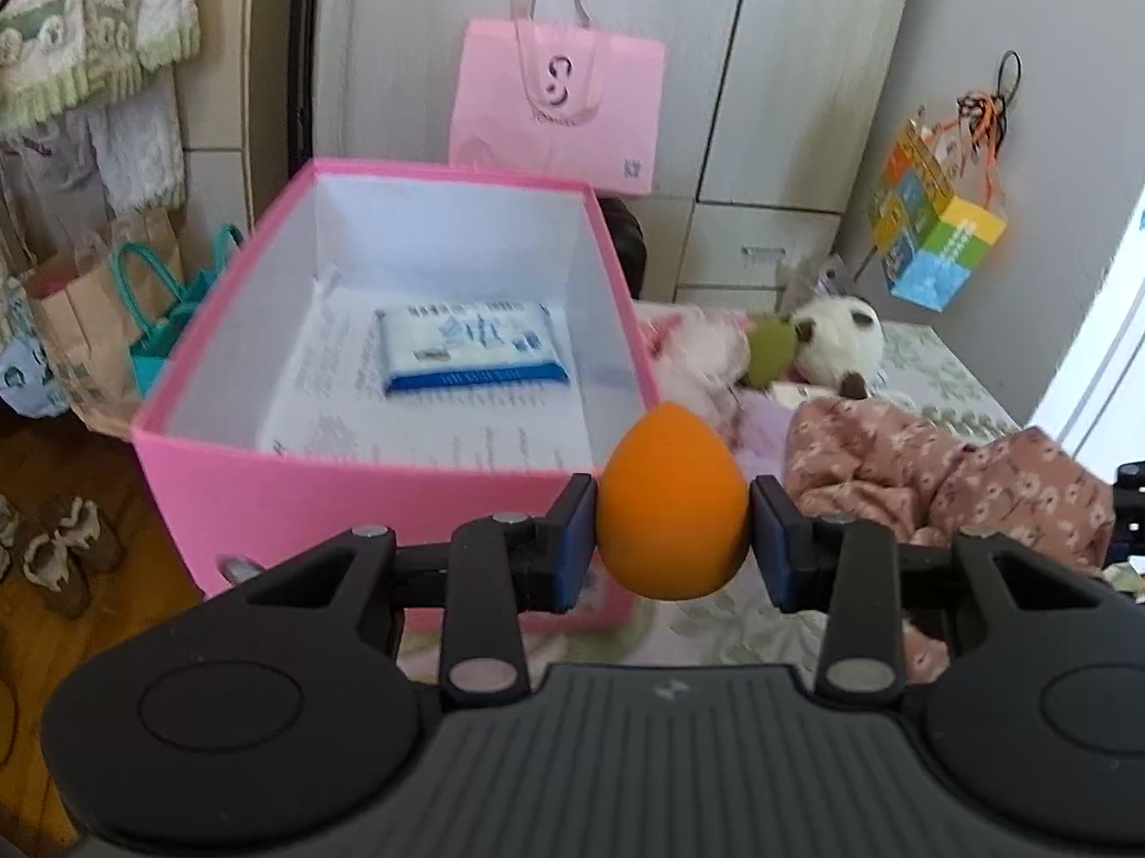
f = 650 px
To fit around the orange egg-shaped sponge at x=672, y=490, the fingers should spread 3.1 centimeters.
From where the picture was taken, the pink paper bag at x=557, y=101 is about 91.4 centimeters away.
As the crow flies, the pink paper bag at x=557, y=101 to the orange egg-shaped sponge at x=672, y=490 is 89.2 centimeters.
